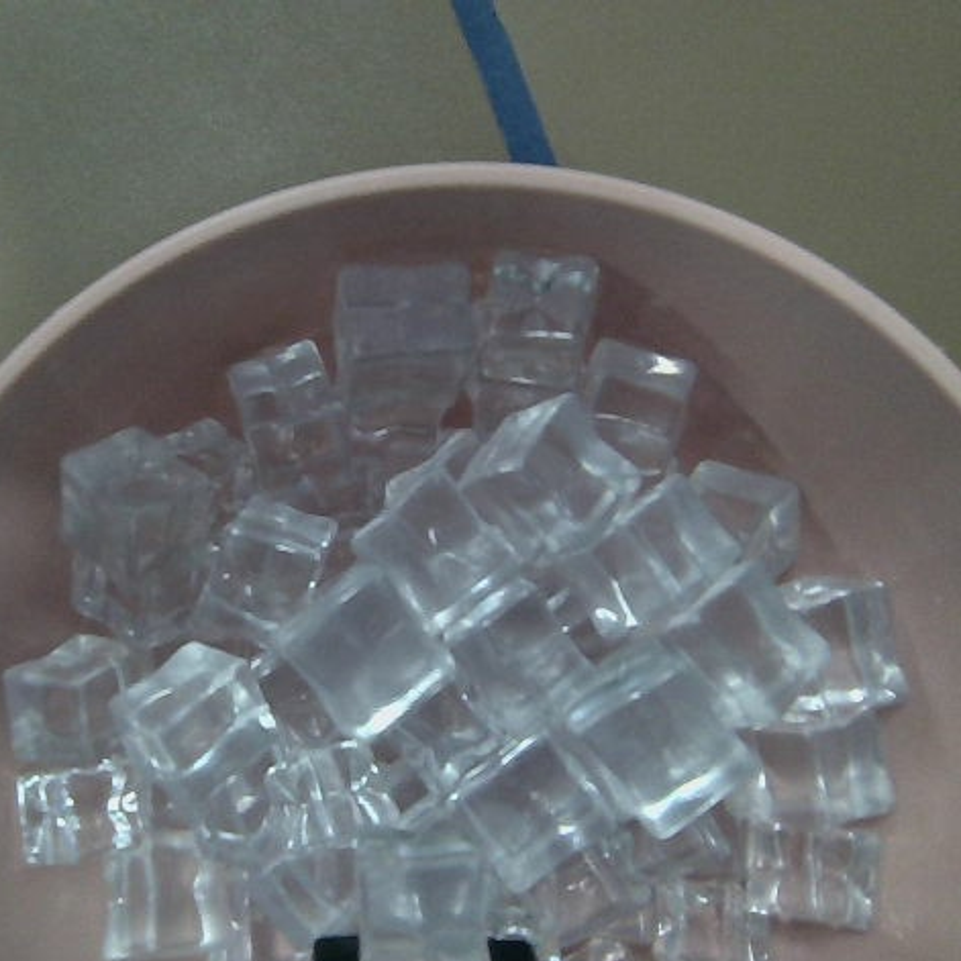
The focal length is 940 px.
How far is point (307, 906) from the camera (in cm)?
19.4
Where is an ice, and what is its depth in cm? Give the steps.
Position in the image: (58, 692)
Endpoints: (67, 639), (67, 766)
Apparent size = 766 - 639 = 127 px
Real size: about 2.5 cm
Distance = focal length * real size / apparent size = 940 * 2.5 / 127 = 18.5 cm
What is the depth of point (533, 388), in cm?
17.9
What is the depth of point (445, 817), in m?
0.18
